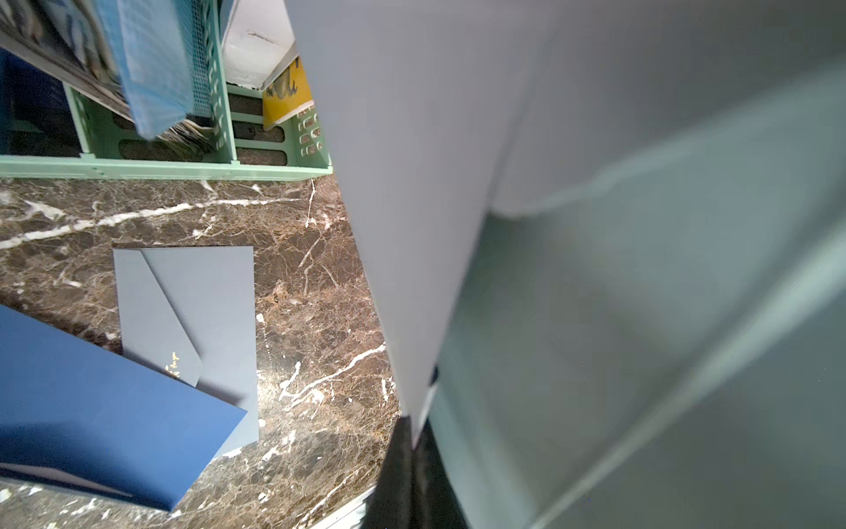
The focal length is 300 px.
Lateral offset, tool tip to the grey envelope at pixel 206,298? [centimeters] left 21.3 cm
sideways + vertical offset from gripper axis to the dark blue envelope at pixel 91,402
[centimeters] left 28.2 cm / down 13.0 cm
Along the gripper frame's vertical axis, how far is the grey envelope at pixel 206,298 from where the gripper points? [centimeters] down 7.9 cm
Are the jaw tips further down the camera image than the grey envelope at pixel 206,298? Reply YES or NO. YES
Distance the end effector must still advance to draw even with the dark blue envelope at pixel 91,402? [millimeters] approximately 117 mm
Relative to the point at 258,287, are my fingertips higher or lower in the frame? lower
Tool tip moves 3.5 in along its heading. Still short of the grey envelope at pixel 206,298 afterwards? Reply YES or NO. YES
